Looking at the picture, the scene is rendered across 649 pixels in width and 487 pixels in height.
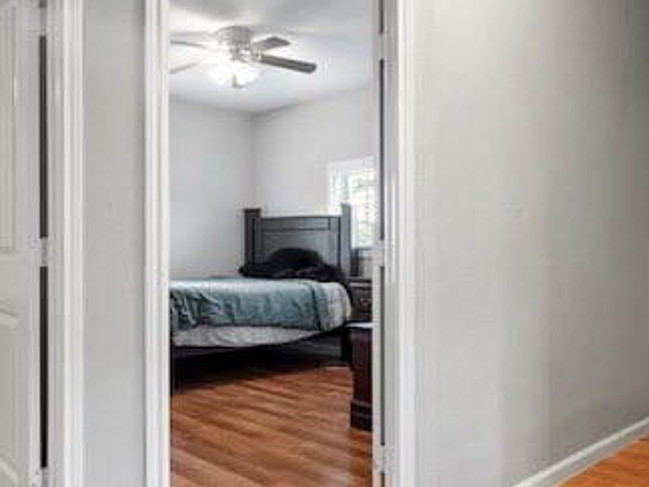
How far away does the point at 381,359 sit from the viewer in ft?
6.89

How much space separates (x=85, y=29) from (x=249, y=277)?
482 centimetres

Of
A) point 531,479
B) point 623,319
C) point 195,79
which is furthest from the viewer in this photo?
point 195,79

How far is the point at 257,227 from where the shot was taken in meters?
7.15

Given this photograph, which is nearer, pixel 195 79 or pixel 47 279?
pixel 47 279

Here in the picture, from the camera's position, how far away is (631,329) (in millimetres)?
3395

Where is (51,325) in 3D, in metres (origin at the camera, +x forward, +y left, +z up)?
(1.79, 0.80, -0.24)

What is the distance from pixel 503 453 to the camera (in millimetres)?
2424

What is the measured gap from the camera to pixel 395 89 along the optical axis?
208 cm

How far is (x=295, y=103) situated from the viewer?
22.7ft

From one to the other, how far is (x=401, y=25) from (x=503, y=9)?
2.03 feet

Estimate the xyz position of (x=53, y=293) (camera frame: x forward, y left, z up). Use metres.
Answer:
(1.78, 0.79, -0.15)

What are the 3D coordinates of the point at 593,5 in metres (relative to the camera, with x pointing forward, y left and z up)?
(3.10, -1.26, 1.12)

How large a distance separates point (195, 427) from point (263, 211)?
4.03 meters

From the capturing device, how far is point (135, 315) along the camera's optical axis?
1.86 m

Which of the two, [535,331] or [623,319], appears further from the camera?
[623,319]

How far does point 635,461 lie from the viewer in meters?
3.08

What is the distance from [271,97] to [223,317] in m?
2.88

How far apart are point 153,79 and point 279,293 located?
3.34m

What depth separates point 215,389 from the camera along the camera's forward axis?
460 centimetres

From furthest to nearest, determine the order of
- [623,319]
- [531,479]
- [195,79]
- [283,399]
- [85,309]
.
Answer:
1. [195,79]
2. [283,399]
3. [623,319]
4. [531,479]
5. [85,309]

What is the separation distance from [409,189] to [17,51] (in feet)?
4.38

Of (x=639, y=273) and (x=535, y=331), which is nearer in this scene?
(x=535, y=331)
